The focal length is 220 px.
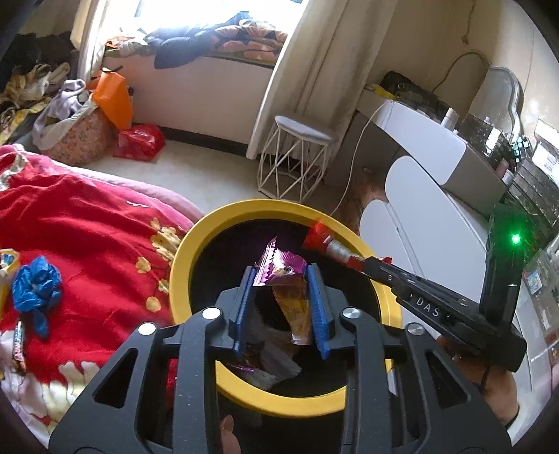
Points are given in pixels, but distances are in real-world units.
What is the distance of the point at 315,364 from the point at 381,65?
147.6cm

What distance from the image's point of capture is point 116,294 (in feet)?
0.518

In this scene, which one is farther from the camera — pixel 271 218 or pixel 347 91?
pixel 347 91

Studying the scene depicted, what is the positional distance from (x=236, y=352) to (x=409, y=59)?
1581 millimetres

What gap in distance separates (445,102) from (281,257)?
1.450m

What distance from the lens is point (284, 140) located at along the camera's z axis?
1096mm

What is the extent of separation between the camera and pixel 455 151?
391mm

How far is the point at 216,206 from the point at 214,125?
65.4 cm

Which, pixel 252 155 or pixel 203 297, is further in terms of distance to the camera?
pixel 252 155

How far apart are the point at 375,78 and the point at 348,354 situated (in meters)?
1.446

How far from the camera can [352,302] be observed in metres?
0.293

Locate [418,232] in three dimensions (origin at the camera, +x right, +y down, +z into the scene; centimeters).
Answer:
(37.7, 2.6, 49.5)

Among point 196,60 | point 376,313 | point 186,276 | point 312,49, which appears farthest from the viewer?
point 196,60

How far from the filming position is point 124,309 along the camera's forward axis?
0.498 feet

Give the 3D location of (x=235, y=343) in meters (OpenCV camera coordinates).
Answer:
(-0.016, 0.043, 0.067)

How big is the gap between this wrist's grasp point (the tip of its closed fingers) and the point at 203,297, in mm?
119

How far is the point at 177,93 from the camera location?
1.139m

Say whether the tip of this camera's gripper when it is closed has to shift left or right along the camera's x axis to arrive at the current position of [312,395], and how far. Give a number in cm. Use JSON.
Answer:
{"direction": "right", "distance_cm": 3.3}

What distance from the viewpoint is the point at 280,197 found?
46.19 inches

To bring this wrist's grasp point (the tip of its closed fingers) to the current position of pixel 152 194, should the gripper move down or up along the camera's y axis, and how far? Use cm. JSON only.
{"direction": "up", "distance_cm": 7.8}

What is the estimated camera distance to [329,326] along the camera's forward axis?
71 mm

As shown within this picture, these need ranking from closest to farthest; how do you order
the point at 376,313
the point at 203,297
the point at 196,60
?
the point at 203,297
the point at 376,313
the point at 196,60

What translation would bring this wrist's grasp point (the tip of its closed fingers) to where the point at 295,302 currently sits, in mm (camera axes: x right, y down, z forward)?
(9, 11, -14)

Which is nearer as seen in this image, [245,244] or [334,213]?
[245,244]

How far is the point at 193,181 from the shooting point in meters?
1.136

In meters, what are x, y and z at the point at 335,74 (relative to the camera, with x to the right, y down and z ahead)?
(0.318, -0.838, 0.984)

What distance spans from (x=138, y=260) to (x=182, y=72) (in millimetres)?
1401
